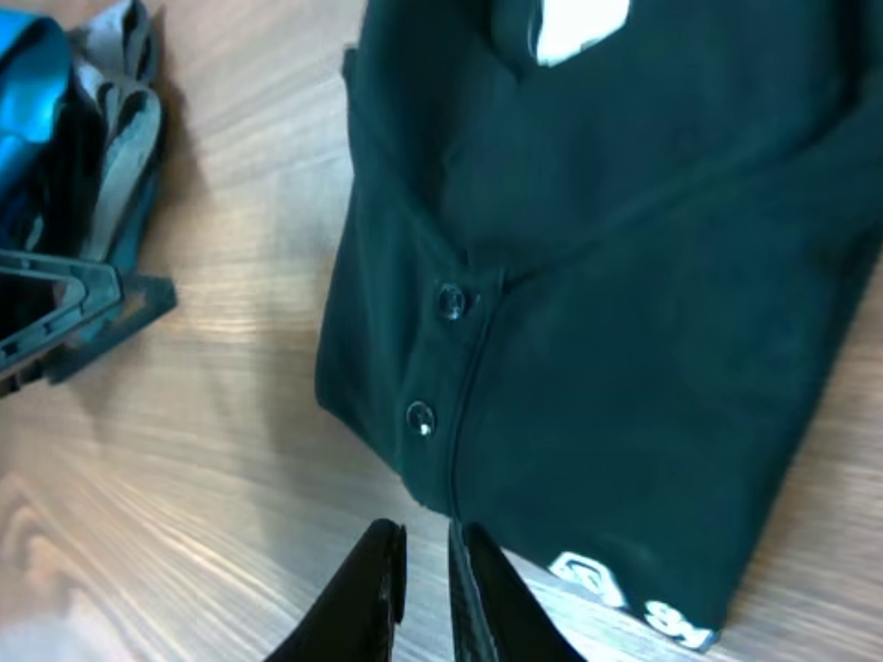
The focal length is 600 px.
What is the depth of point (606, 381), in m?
0.177
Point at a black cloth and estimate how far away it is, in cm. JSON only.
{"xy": [626, 205], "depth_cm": 17.6}
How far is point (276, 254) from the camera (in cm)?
34.8
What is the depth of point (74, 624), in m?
0.516
